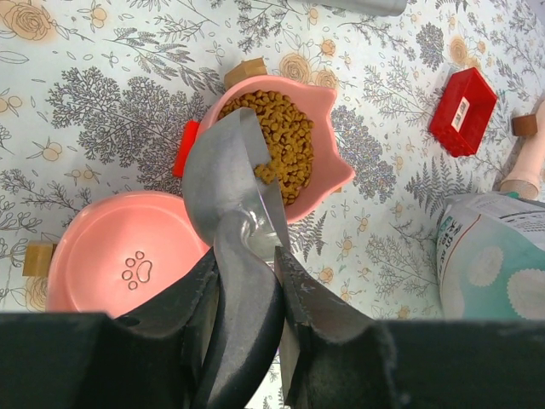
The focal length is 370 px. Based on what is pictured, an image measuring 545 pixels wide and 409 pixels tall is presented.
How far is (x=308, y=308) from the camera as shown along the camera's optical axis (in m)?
0.085

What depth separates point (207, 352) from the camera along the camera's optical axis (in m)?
0.091

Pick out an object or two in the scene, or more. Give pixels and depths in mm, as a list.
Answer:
- grey scoop (229, 183): 158 mm
- pet food (280, 141): 321 mm

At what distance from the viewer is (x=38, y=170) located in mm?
267

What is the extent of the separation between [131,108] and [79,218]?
0.397ft

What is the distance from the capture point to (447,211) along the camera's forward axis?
0.497 meters

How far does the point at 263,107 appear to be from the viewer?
31.8cm

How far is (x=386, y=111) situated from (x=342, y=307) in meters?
0.412

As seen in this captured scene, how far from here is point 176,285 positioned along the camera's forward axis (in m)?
0.098

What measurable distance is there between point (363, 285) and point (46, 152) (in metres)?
0.353

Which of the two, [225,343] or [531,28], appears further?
[531,28]

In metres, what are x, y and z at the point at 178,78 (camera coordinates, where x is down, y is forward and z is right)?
(-0.112, 0.322, -0.084)

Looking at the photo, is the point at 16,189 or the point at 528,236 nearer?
the point at 16,189

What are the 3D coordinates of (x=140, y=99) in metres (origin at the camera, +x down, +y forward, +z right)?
(-0.089, 0.306, -0.113)

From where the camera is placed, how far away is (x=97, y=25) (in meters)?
0.289

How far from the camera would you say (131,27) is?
11.89 inches

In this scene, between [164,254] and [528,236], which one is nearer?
[164,254]

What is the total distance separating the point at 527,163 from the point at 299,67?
0.407 metres
